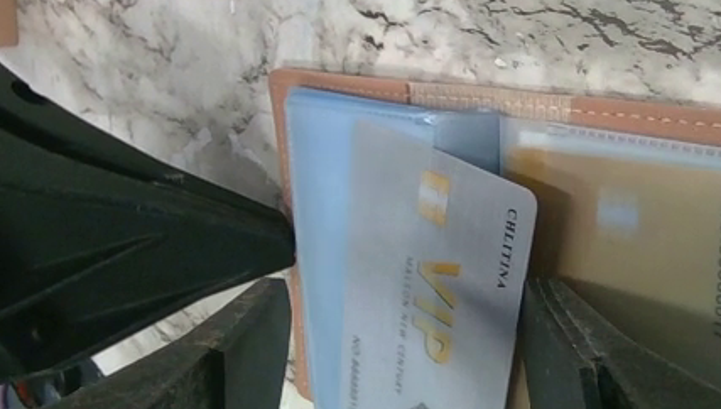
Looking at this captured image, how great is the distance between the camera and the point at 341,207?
18.6 centimetres

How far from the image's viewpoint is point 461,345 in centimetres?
16.5

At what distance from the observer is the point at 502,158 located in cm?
15.2

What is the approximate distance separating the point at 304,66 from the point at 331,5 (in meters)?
0.02

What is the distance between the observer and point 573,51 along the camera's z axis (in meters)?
0.14

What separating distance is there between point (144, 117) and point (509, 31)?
17.8 centimetres

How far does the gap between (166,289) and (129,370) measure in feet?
0.38

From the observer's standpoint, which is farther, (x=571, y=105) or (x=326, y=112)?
(x=326, y=112)

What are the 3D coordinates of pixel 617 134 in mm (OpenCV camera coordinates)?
(48, -13, 132)

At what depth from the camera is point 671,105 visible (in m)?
0.13

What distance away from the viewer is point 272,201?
0.765 ft

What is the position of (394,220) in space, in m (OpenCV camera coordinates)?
(0.008, 0.004, 0.172)

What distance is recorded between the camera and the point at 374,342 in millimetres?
188

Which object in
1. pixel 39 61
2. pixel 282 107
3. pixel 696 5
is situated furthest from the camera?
pixel 39 61

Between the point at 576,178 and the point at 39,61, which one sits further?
the point at 39,61

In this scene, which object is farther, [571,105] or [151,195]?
[151,195]

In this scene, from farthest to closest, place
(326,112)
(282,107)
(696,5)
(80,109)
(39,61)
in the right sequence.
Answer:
(39,61) > (80,109) > (282,107) > (326,112) > (696,5)

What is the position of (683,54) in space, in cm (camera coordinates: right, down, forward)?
(5.7, -2.6, 12.3)

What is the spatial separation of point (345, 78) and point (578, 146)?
73mm

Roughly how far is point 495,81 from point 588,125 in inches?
1.06

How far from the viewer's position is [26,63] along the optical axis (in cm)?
37.2

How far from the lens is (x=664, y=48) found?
0.12 meters

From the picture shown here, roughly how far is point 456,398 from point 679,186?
0.241 ft
